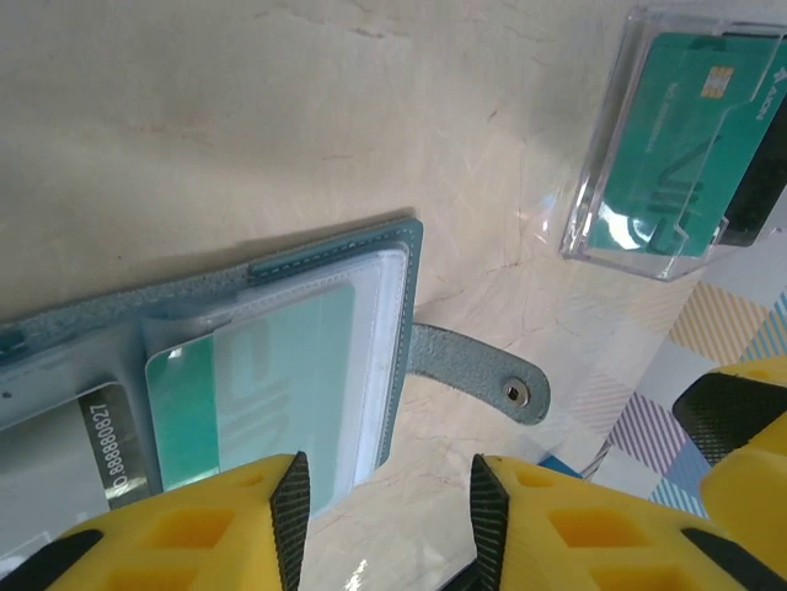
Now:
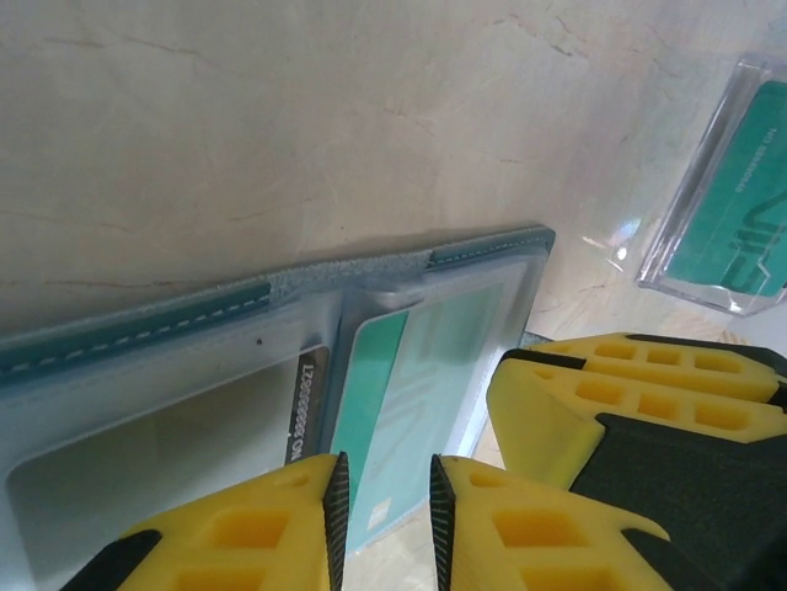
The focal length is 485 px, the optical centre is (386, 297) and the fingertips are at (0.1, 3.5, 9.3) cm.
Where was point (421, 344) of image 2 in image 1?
[251, 363]
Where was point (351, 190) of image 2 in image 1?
[115, 217]
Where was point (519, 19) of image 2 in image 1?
[291, 8]
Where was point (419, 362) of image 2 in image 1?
[258, 380]
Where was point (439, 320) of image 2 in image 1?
[269, 337]
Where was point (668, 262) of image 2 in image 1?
[591, 230]
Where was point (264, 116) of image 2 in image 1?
out of view
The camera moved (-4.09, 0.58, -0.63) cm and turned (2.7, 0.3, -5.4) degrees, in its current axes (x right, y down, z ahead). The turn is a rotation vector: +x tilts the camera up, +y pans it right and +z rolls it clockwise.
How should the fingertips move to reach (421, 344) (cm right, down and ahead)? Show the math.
Same point in image 1: (251, 363)
Lens distortion: small
Without the rotation = (251, 363) rotated by (-2.7, -0.3, 5.4) degrees = (241, 373)
Disparity in x = 241 − 421 = -180 px
Pixels from centre = 241 − 386 = -145 px
Depth = (focal length × move right − pixels from centre × move ahead) / disparity = (485 × (-4.09) − (-145) × (-0.63)) / (-180) = (-1983.65 − 91.35) / (-180) = -2075 / (-180) = 11.5 cm
Right of the camera = (x − centre x) × depth / focal length = (421 − 386) × 11.5 / 485 = 0.8 cm
Down from the camera = (y − centre y) × depth / focal length = (344 − 297) × 11.5 / 485 = 1.1 cm
From the fingertips = (right, down, depth) − fingertips = (0.8, 1.1, 11.5) − (0.1, 3.5, 9.3) = (0.7, -2.4, 2.2) cm
Between the fingers? no
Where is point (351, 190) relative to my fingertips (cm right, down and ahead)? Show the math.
Same point in image 1: (115, 217)
Lens distortion: small
Without the rotation = (115, 217) rotated by (-2.7, -0.3, 5.4) degrees = (121, 215)
Disparity in x = 121 − 351 = -230 px
Pixels from centre = 121 − 386 = -265 px
Depth = (focal length × move right − pixels from centre × move ahead) / disparity = (485 × (-4.09) − (-265) × (-0.63)) / (-230) = (-1983.65 − 166.95) / (-230) = -2150.6 / (-230) = 9.4 cm
Right of the camera = (x − centre x) × depth / focal length = (351 − 386) × 9.4 / 485 = -0.7 cm
Down from the camera = (y − centre y) × depth / focal length = (190 − 297) × 9.4 / 485 = -2.1 cm
From the fingertips = (right, down, depth) − fingertips = (-0.7, -2.1, 9.4) − (0.1, 3.5, 9.3) = (-0.8, -5.6, 0.1) cm
Between the fingers? no
